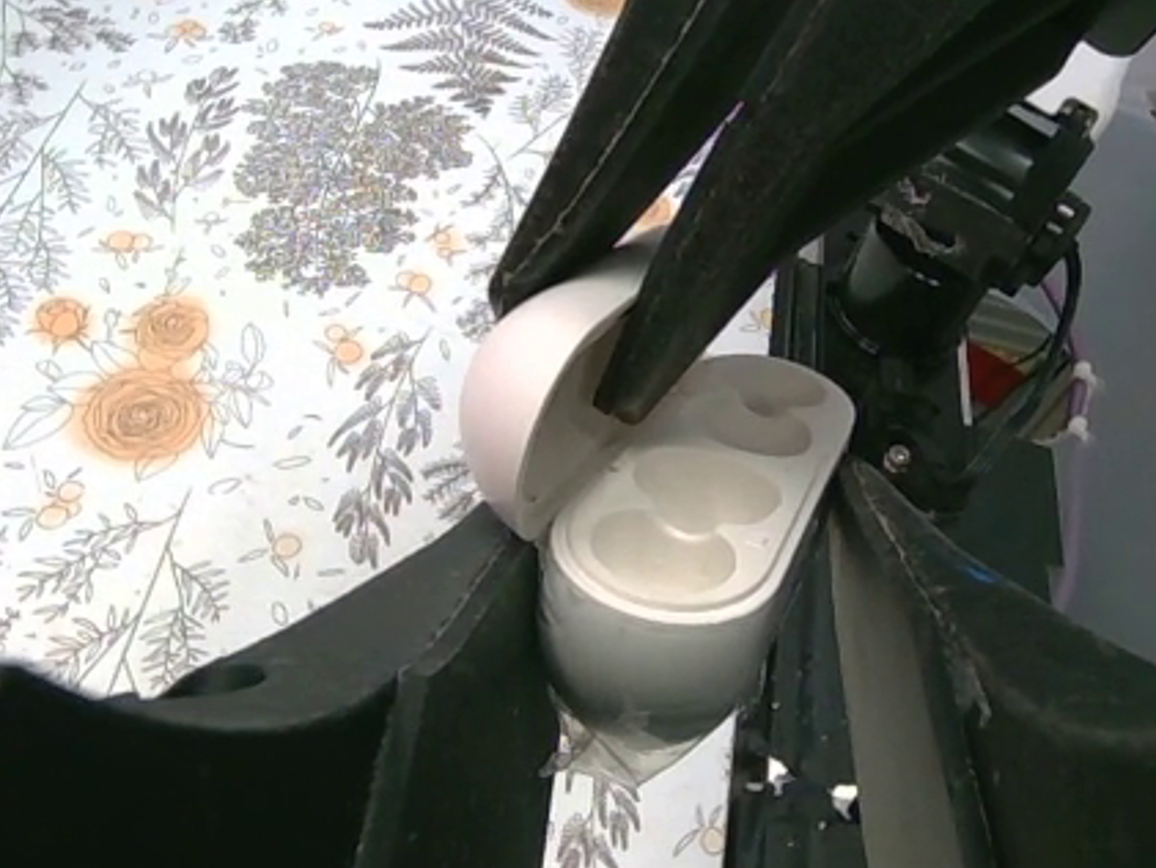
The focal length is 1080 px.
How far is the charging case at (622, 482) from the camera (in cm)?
10.5
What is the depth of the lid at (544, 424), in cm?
10.9
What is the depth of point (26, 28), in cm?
50.2
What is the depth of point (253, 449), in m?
0.399
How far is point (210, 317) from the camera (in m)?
0.430
